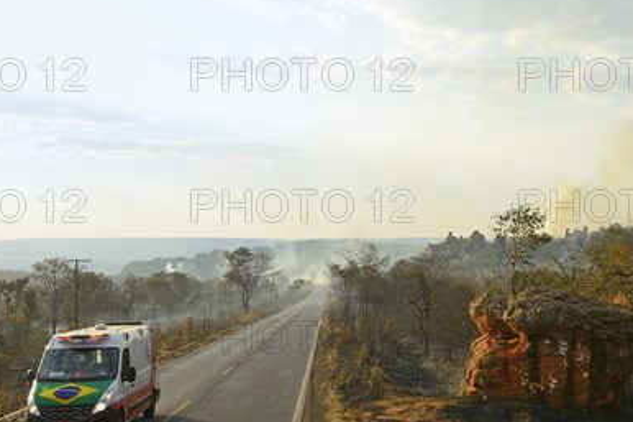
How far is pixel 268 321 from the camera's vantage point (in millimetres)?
64878

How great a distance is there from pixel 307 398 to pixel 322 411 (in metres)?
2.22

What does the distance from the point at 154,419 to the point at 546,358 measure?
37.8ft

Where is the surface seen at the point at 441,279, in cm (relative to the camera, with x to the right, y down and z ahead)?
(993, 548, 4645)

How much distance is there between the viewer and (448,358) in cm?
3483

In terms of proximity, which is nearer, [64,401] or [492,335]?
[64,401]

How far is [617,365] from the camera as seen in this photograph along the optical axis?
52.5 feet

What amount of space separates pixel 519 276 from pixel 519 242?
1995mm

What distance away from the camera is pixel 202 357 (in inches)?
1302

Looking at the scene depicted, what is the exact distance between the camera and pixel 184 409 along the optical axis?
18.6 metres

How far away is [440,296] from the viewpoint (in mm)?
43061

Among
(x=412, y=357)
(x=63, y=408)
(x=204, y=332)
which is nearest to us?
(x=63, y=408)

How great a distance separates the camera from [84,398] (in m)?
13.8

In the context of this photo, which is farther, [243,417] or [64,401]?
[243,417]

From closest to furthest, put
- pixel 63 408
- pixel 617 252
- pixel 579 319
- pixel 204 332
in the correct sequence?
pixel 63 408 < pixel 579 319 < pixel 617 252 < pixel 204 332

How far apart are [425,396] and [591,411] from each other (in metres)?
6.38

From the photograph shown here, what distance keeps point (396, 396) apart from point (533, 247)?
11.4m

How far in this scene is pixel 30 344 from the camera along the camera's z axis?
191 feet

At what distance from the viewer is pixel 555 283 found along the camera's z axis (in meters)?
26.5

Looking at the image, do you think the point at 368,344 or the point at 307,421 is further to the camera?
the point at 368,344

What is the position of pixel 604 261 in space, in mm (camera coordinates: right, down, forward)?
(13426, 2383, 27053)

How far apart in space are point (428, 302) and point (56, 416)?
2843 cm

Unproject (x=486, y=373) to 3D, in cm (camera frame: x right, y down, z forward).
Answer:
(521, 499, 1778)
